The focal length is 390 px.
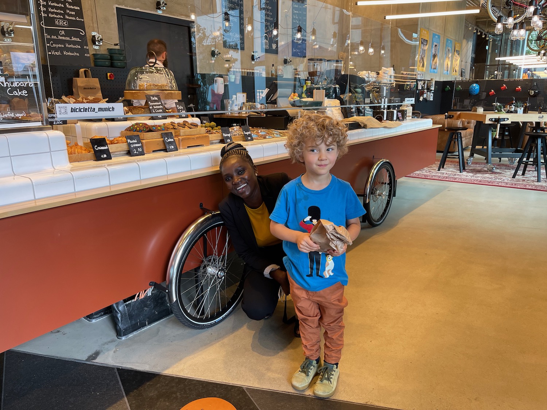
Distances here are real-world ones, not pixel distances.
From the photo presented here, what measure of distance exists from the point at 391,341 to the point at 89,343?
166 cm

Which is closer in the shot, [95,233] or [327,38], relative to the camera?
[95,233]

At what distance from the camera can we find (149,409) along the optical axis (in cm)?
169

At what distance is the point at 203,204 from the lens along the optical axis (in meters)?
2.20

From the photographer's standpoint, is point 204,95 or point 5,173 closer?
point 5,173

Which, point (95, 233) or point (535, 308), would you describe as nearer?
point (95, 233)

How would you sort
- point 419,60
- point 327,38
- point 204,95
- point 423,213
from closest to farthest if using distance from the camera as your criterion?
1. point 204,95
2. point 327,38
3. point 423,213
4. point 419,60

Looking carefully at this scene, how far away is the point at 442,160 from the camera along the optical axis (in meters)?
7.22

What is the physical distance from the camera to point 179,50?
6.37m

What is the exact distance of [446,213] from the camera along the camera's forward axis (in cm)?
455

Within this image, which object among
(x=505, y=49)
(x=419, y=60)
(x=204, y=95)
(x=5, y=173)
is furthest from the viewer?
(x=505, y=49)

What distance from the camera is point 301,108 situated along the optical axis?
3555 millimetres

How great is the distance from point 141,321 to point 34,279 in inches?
35.5

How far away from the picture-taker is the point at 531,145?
22.4ft

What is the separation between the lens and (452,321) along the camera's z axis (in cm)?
234

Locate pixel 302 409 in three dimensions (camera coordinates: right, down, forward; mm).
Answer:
(124, 886, 1688)

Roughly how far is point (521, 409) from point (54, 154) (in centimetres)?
231

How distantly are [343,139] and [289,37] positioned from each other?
80.1 inches

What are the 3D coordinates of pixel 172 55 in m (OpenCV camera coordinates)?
(-1.58, -2.35, 6.12)

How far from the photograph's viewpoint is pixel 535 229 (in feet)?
13.0

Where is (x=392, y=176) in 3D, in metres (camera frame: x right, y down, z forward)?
(1.26, -0.30, 4.12)

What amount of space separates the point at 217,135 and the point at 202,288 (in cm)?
103

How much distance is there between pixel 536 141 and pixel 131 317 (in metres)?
6.59
